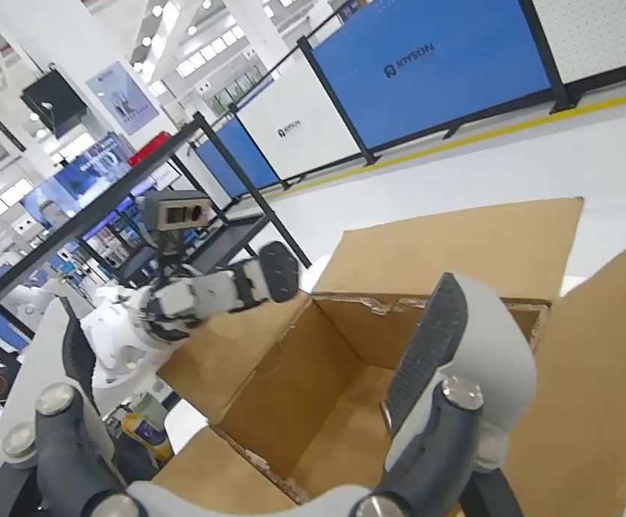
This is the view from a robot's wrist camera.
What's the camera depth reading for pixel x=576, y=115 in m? Roughly 2.04 meters
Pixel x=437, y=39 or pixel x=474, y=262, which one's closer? Pixel x=474, y=262
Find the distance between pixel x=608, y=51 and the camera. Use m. Roughly 1.90 meters
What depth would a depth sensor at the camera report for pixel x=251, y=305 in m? Roughly 0.35 meters
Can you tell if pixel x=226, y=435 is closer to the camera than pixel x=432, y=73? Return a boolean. True
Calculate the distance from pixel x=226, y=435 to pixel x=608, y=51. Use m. Roughly 2.49 meters
